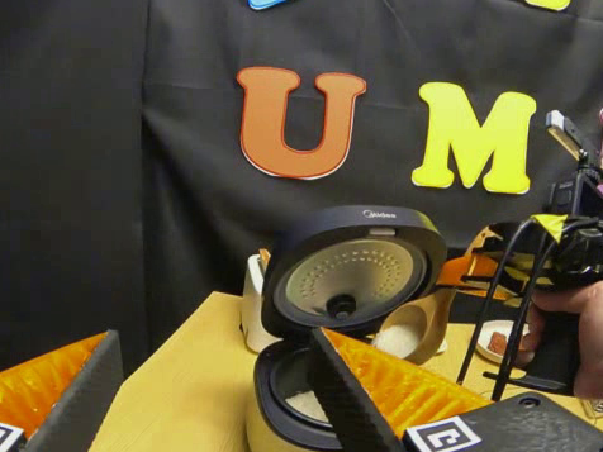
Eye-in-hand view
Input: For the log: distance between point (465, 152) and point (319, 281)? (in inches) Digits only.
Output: 25.9
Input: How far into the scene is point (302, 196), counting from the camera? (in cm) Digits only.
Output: 97.2
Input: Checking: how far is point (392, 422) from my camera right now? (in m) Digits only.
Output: 0.096
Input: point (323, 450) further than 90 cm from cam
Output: nope
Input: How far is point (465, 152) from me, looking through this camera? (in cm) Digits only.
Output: 94.0
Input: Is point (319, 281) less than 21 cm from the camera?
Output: nope
